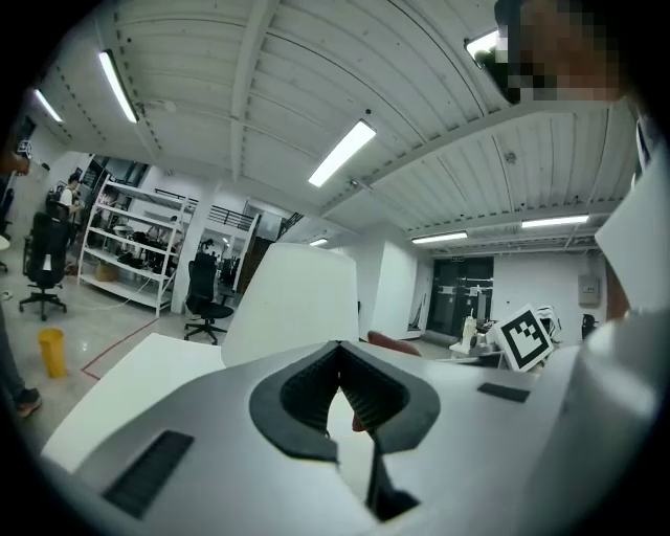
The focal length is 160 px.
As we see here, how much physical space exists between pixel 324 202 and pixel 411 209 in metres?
1.86

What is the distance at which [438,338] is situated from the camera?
3.79 metres

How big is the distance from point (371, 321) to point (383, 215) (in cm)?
232.5

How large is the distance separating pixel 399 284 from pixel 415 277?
70.1 centimetres

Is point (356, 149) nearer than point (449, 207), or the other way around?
point (356, 149)

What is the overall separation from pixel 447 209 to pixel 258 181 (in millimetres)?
3805

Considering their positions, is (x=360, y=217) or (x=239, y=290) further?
(x=239, y=290)

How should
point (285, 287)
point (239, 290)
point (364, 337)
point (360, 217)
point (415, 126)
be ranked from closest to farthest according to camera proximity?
point (285, 287), point (415, 126), point (364, 337), point (360, 217), point (239, 290)

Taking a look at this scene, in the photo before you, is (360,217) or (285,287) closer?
(285,287)

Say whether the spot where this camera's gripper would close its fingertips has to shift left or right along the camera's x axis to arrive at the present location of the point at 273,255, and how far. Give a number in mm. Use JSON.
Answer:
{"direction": "left", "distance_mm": 92}

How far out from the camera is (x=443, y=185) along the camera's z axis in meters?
2.02

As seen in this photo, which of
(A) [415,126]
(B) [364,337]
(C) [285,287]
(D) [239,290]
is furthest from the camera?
(D) [239,290]

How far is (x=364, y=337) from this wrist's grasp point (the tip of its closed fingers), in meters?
3.45

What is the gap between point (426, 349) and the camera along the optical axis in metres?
3.26

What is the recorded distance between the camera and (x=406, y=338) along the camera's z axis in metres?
3.80

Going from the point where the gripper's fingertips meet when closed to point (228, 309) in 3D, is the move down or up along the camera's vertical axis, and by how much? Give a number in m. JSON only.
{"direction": "down", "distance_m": 0.597}

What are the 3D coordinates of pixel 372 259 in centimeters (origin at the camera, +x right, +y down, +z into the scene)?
(83.4, -14.5, 359.5)

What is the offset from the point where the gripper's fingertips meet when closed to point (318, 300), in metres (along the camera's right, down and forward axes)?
(-0.028, -0.011, 0.073)

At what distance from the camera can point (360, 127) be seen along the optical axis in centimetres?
113.3

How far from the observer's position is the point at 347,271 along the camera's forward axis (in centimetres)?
22.0

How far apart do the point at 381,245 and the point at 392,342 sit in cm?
345.2

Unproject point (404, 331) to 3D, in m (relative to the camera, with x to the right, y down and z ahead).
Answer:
(1.777, 1.717, 3.739)

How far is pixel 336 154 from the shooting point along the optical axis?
1516mm

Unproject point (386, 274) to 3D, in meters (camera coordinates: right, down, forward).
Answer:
(1.123, 0.210, 3.401)

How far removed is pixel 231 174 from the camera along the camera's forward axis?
8.411 ft

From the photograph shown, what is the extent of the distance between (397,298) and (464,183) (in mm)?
2713

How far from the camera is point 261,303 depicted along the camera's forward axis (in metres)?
0.17
